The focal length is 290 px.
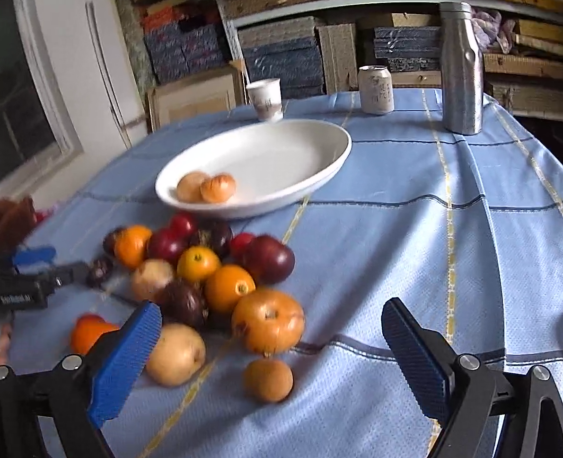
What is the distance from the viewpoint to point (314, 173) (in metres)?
0.349

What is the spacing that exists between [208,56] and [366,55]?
33.90 inches

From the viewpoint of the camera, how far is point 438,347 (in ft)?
0.242

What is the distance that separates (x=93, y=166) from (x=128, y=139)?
29.2 centimetres

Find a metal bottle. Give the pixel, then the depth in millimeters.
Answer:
(462, 69), 321 millimeters

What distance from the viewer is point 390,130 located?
0.432 metres

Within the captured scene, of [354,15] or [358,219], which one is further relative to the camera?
[354,15]

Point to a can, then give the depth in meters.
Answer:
[376, 89], 0.462 meters

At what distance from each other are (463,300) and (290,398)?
13.1 cm

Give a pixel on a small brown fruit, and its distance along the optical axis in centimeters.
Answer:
(267, 380), 14.4 centimeters

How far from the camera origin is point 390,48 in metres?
1.072

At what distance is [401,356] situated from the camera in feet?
0.287

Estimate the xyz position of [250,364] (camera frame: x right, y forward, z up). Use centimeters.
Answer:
(-1.8, 15.6, -7.9)

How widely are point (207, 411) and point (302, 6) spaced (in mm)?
1455

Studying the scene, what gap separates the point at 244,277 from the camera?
0.657 feet

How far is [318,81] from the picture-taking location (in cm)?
131.2

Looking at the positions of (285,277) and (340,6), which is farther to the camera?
(340,6)

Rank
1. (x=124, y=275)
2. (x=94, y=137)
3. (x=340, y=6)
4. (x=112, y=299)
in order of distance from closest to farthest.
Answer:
(x=112, y=299) < (x=124, y=275) < (x=340, y=6) < (x=94, y=137)

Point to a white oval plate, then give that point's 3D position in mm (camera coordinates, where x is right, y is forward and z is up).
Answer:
[299, 145], at (27, 420, 123)

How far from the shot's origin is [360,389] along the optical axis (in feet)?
0.478

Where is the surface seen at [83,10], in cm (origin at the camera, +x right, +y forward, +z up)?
(-108.3, 97.3, 120.0)
